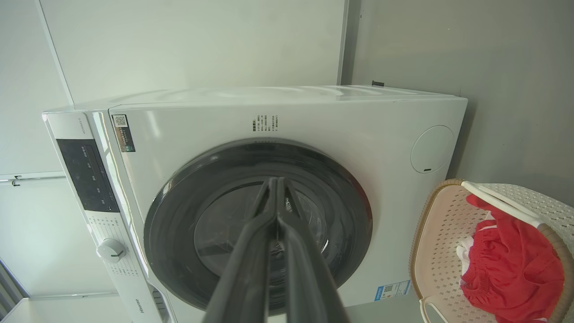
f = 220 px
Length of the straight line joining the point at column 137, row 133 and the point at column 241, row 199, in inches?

~8.9 in

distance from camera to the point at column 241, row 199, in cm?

~47.2 cm

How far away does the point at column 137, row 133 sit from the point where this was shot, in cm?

~38.7 cm

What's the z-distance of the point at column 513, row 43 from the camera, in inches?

~14.9 in

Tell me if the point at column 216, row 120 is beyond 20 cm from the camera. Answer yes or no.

Yes

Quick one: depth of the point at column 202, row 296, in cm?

~53.6 cm

